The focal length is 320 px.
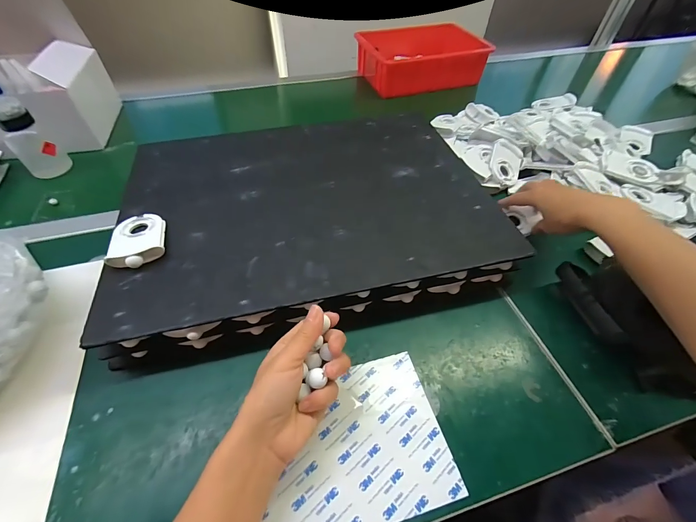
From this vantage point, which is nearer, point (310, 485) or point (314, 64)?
point (310, 485)

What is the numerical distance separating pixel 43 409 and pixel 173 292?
16.4cm

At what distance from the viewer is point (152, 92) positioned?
56.69 inches

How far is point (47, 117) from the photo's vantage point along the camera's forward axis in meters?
0.541

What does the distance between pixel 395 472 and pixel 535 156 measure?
23.24 inches

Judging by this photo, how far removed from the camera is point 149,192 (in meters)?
0.446

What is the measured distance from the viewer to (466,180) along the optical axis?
472 mm

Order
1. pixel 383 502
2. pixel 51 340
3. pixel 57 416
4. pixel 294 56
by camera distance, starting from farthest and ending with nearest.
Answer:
pixel 294 56, pixel 51 340, pixel 57 416, pixel 383 502

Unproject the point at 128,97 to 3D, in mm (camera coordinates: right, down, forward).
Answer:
(-939, -701, 1380)

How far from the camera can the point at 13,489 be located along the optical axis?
10.73 inches

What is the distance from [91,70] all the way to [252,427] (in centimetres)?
75.9

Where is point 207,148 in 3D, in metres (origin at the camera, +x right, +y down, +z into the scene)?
(-0.220, -0.176, 0.504)

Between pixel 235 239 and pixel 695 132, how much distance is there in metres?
0.970

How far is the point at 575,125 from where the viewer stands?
676 millimetres

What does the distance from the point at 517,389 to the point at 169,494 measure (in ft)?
1.112

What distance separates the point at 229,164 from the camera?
483mm

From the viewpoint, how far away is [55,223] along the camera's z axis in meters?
0.493

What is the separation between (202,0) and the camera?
1.430 meters

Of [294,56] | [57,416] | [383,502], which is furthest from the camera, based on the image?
[294,56]

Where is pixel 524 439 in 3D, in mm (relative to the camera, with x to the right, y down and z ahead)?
(166, 168, 305)

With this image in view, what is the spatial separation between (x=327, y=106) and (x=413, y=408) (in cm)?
128.3

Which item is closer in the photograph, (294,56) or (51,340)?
(51,340)

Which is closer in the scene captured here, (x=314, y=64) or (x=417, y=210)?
(x=417, y=210)
